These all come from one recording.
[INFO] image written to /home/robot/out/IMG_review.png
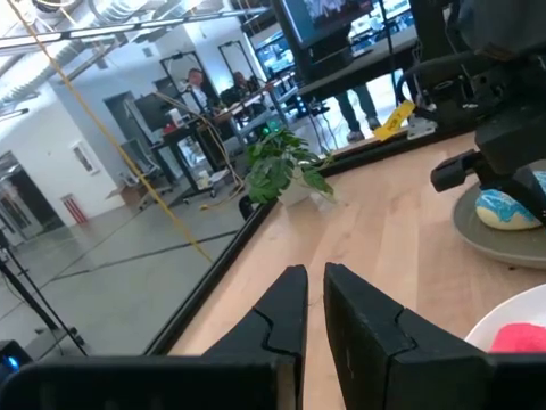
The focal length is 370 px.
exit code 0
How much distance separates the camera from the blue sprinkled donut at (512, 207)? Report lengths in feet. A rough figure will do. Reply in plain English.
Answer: The z-distance from the camera to the blue sprinkled donut at (512, 207) is 1 ft.
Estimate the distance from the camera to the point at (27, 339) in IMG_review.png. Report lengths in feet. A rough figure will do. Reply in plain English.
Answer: Relative to the camera, the point at (27, 339) in IMG_review.png sits at a depth of 9 ft.
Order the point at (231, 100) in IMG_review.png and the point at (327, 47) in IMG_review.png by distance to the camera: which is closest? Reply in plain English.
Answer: Looking at the point at (231, 100) in IMG_review.png and the point at (327, 47) in IMG_review.png, the camera sits closer to the point at (327, 47) in IMG_review.png.
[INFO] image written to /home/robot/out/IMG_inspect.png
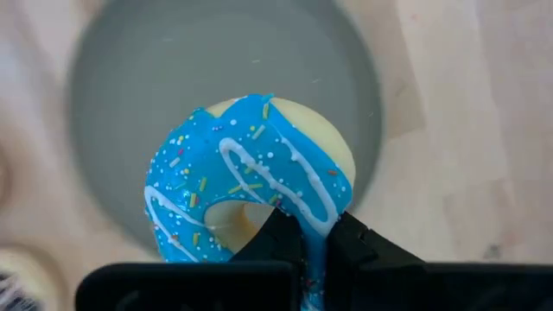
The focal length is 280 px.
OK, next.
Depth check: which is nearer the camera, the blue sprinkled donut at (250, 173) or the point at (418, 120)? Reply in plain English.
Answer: Between the blue sprinkled donut at (250, 173) and the point at (418, 120), the lens is nearest to the blue sprinkled donut at (250, 173).
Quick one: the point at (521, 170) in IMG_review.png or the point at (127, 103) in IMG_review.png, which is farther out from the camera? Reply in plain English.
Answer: Comparing the point at (127, 103) in IMG_review.png with the point at (521, 170) in IMG_review.png, the object at greater depth is the point at (127, 103) in IMG_review.png.
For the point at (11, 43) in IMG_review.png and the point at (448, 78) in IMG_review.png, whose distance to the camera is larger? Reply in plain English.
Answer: Depth comparison of the point at (11, 43) in IMG_review.png and the point at (448, 78) in IMG_review.png: the farther is the point at (11, 43) in IMG_review.png.
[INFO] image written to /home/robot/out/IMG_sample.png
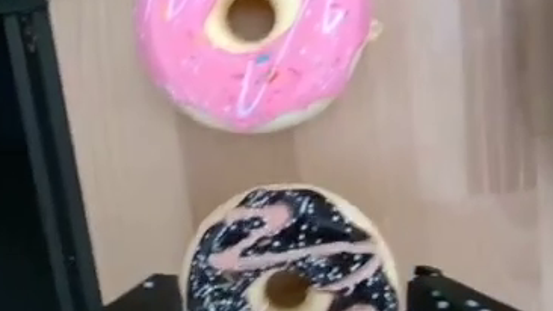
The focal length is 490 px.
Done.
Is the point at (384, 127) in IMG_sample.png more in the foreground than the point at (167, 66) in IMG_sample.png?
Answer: no
